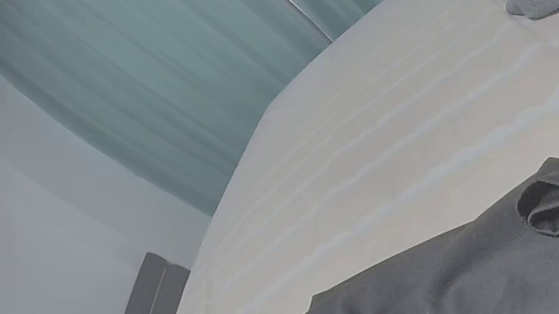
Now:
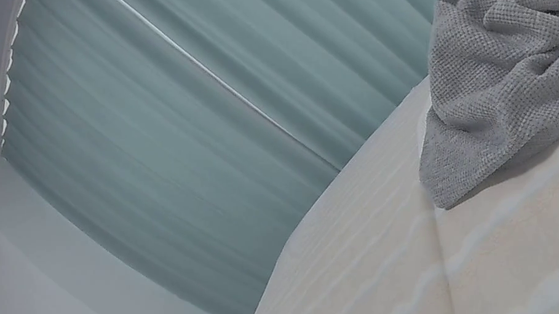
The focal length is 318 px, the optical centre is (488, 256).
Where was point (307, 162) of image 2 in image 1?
[298, 30]
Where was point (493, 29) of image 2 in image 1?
out of view
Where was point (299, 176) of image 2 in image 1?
[286, 43]
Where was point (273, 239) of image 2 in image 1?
[248, 111]
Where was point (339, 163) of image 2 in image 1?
[333, 31]
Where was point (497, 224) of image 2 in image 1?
out of view
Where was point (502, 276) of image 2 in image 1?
out of view
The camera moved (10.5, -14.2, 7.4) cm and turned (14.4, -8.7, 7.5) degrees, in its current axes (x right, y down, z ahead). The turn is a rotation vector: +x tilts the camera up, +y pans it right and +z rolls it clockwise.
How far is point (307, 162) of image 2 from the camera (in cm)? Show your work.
In image 1: (298, 30)
Lens distortion: too large to triangulate
Estimated depth ≈ 142.1 cm
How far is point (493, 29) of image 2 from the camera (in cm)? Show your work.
In image 1: out of view, so can't triangulate
Estimated depth ≈ 19.0 cm
